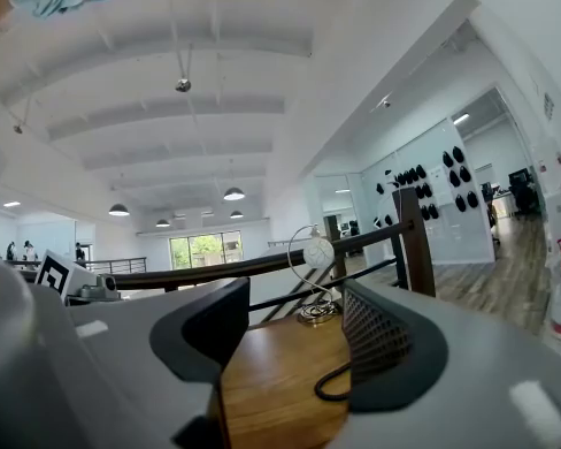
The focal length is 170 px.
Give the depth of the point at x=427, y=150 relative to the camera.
93 in or so.
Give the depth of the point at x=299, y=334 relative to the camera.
25 in or so.
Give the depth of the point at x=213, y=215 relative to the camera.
244 in or so.
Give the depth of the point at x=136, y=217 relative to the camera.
239 in or so.
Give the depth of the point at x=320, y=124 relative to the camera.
84 in or so.
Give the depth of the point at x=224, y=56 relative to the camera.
70 in or so.
